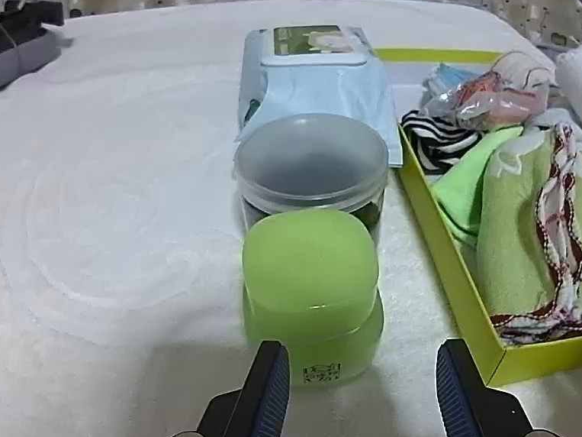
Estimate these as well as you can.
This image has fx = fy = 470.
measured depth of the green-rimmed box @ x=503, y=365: 174 millimetres
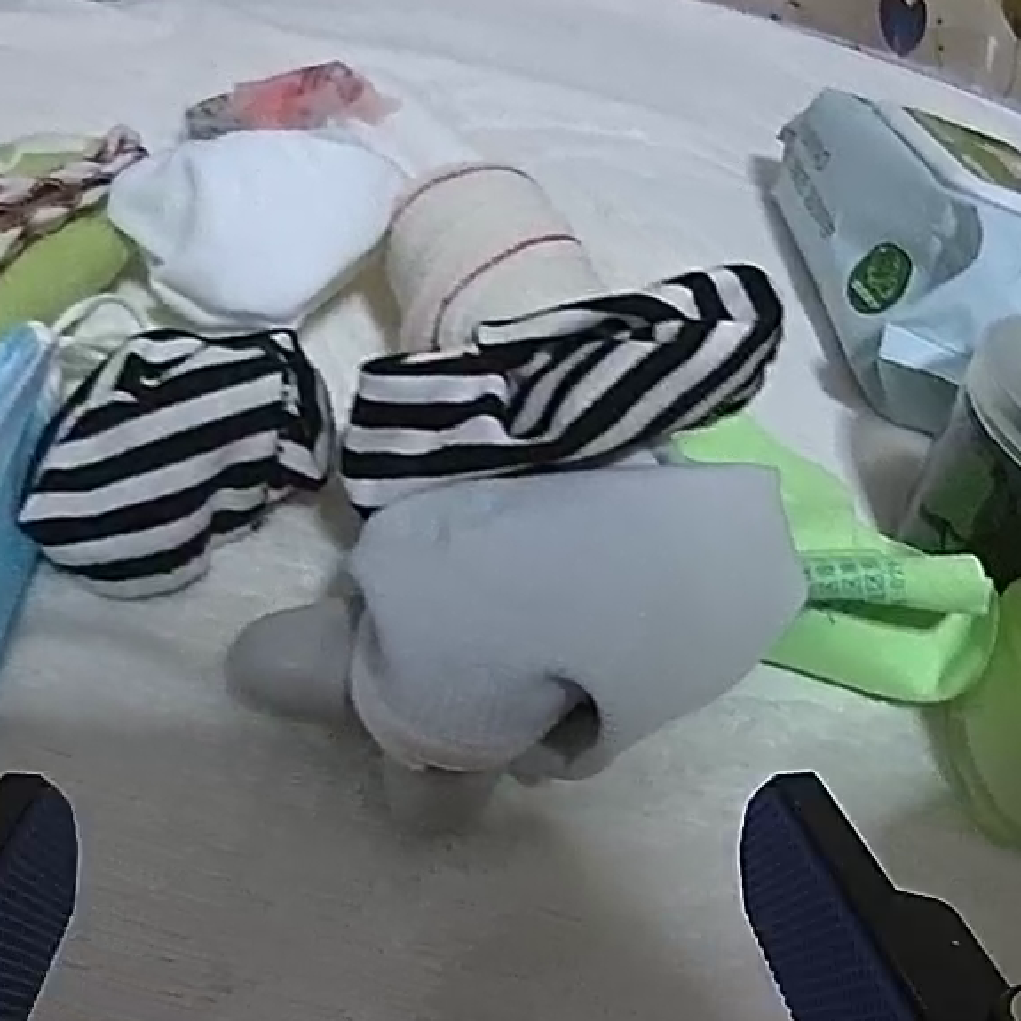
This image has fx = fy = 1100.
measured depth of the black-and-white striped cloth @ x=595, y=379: 184 millimetres
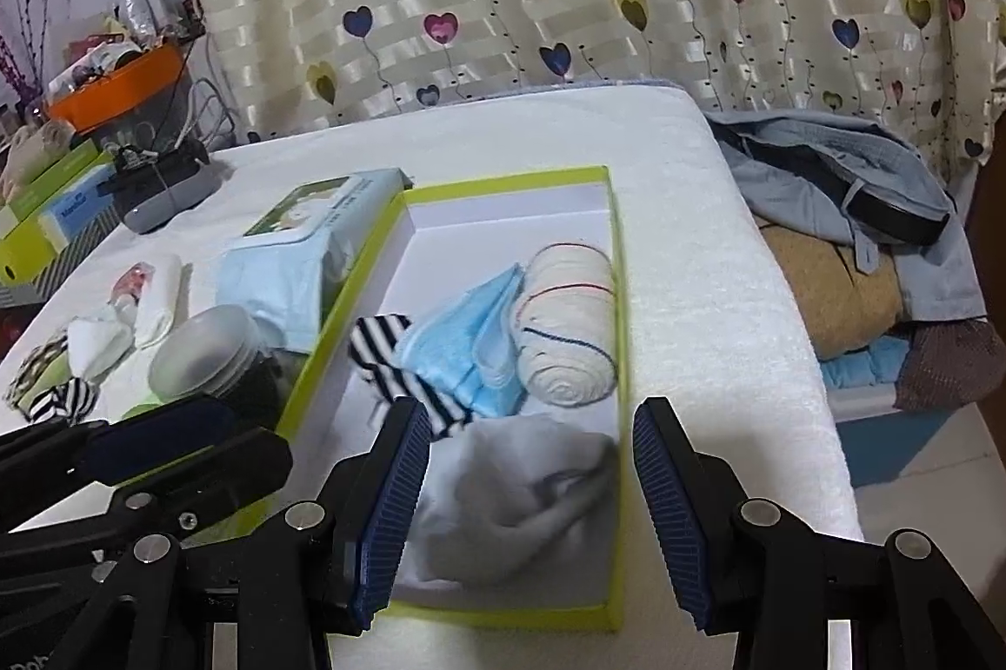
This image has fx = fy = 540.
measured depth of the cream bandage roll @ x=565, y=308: 227 millimetres
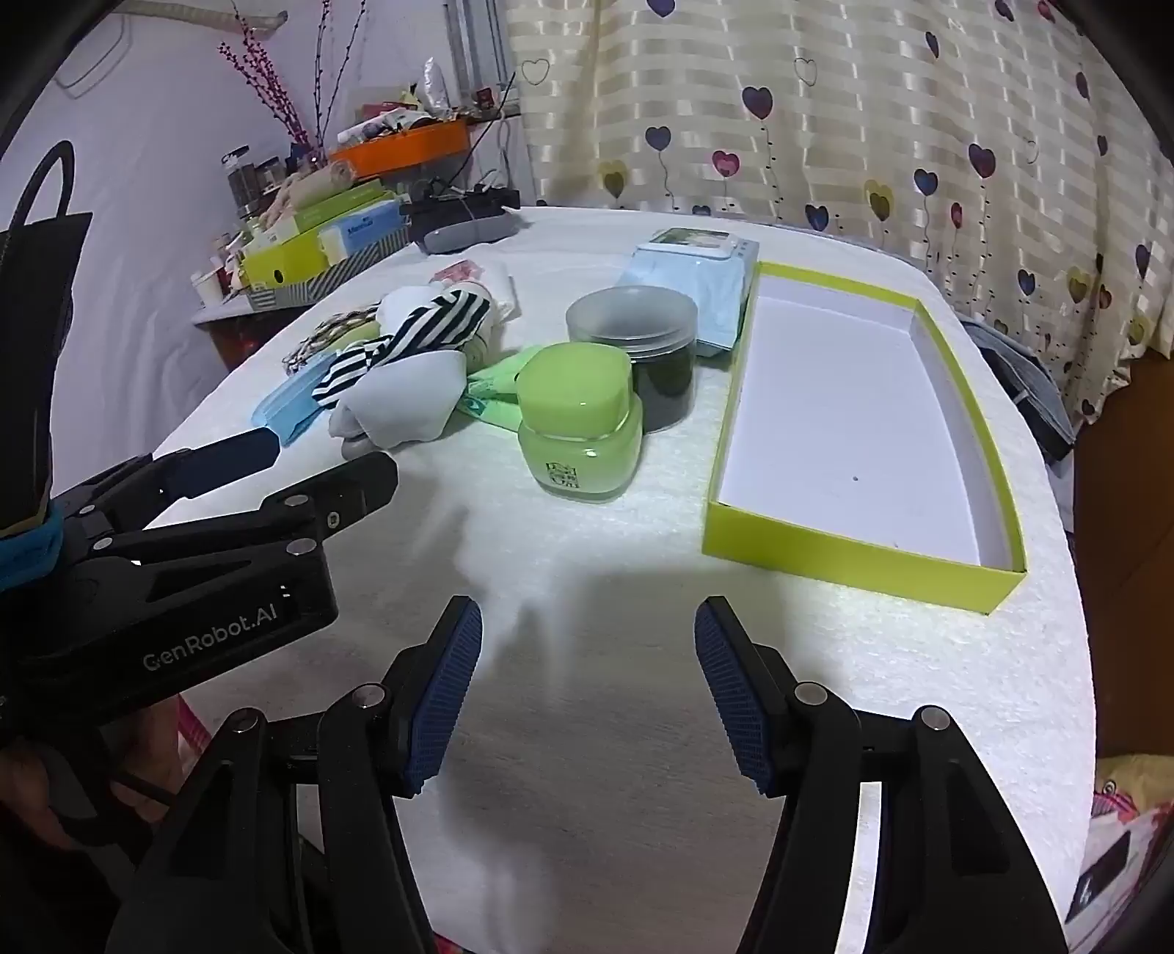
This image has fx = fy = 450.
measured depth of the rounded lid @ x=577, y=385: 180 millimetres
